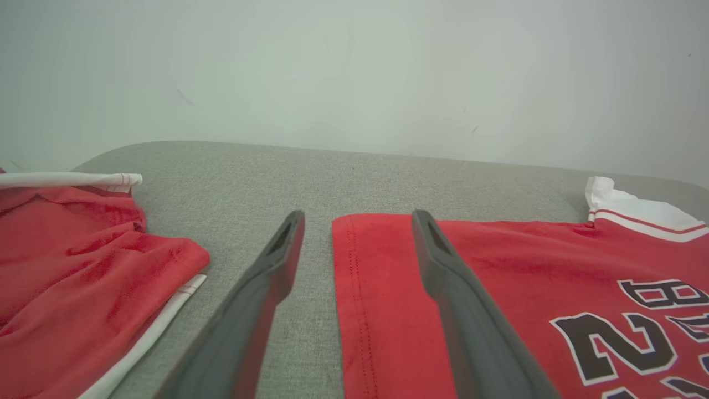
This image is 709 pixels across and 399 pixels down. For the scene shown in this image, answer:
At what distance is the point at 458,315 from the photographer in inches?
2.59

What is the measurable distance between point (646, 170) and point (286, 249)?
812 millimetres

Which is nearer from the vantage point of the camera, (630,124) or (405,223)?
(405,223)

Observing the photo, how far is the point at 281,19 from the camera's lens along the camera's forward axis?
42.2 cm

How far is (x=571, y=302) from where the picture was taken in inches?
7.16

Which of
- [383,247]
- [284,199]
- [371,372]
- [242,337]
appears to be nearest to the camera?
[242,337]

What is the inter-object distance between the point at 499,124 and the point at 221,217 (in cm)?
50.4

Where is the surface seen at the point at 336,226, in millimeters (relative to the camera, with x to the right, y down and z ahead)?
(-13, 29, 224)

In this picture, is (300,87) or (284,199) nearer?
(284,199)

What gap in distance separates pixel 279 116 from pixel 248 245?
0.347 metres

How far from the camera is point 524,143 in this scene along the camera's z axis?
20.84 inches

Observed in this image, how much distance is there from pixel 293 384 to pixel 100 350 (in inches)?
3.80

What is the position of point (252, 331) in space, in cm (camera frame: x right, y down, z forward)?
(-2.3, 3.3, 6.3)

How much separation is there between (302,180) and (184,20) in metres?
0.360

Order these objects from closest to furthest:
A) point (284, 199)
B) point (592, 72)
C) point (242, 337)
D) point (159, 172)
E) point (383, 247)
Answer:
point (242, 337) → point (383, 247) → point (284, 199) → point (159, 172) → point (592, 72)

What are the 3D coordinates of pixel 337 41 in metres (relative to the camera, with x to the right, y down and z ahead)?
(-0.024, -0.245, 0.439)

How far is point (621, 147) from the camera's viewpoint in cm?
52.9

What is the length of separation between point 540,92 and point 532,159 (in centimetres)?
13.9

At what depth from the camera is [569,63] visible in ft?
1.474

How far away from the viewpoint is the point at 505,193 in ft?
1.017

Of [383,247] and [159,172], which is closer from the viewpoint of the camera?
[383,247]

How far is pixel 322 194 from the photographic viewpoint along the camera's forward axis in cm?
27.7

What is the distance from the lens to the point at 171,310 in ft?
0.517
